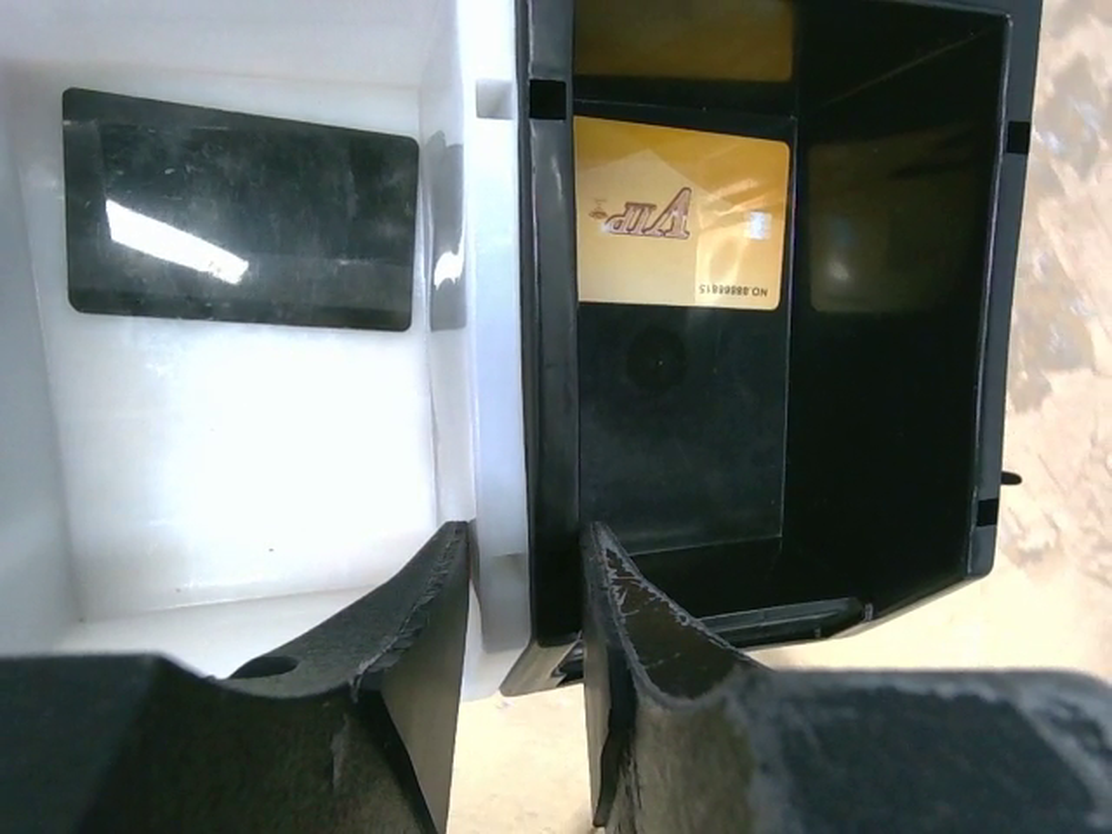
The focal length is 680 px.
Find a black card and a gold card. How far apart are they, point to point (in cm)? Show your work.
Black card: pixel (244, 209), depth ≈ 18.2 cm
Gold card: pixel (681, 212), depth ≈ 21.6 cm
Difference across the image ≈ 12.5 cm
Depth difference = 21.6 − 18.2 = 3.4 cm
Distance = √(difference across the image² + depth difference²) = √(12.5² + 3.4²) = 13.0 cm
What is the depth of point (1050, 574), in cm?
28.7
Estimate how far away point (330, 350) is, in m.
0.195
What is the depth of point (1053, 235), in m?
0.259
